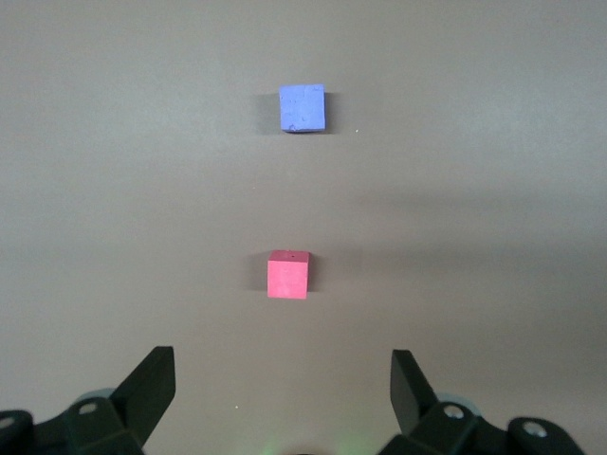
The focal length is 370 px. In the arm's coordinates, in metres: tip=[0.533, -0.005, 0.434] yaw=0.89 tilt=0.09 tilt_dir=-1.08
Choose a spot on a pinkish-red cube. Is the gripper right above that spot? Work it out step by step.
Pinkish-red cube: at (287, 265)
Spot straight below the gripper: (309, 224)
Gap right in the picture ≈ -0.032 m
Gap up in the picture ≈ -0.054 m
Picture right, in the arm's axes = (cos(yaw), sin(yaw)) = (cos(0.89), sin(0.89)) = (0.629, 0.777)
Picture up, in the arm's axes = (-sin(yaw), cos(yaw)) = (-0.777, 0.629)
Move = gap right × picture right + gap up × picture up = -0.032 × (0.629, 0.777) + (-0.054) × (-0.777, 0.629) = (0.022, -0.059) m
Goal = tip + move = (0.533, -0.005) + (0.022, -0.059) = (0.555, -0.064) m
Distance to move = √(0.022² + (-0.059)²) = 0.063 m
Lined up (within 0.02 m)? 0.063 ≥ 0.02, so no
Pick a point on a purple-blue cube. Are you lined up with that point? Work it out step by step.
Purple-blue cube: at (302, 101)
Spot straight below the gripper: (309, 224)
Gap right in the picture ≈ -0.005 m
Gap up in the picture ≈ 0.181 m
Picture right, in the arm's axes = (cos(yaw), sin(yaw)) = (cos(0.89), sin(0.89)) = (0.629, 0.777)
Picture up, in the arm's axes = (-sin(yaw), cos(yaw)) = (-0.777, 0.629)
Move = gap right × picture right + gap up × picture up = -0.005 × (0.629, 0.777) + 0.181 × (-0.777, 0.629) = (-0.144, 0.110) m
Goal = tip + move = (0.533, -0.005) + (-0.144, 0.110) = (0.389, 0.105) m
Distance to move = √((-0.144)² + 0.110²) = 0.181 m
Lined up (within 0.02 m)? 0.181 ≥ 0.02, so no
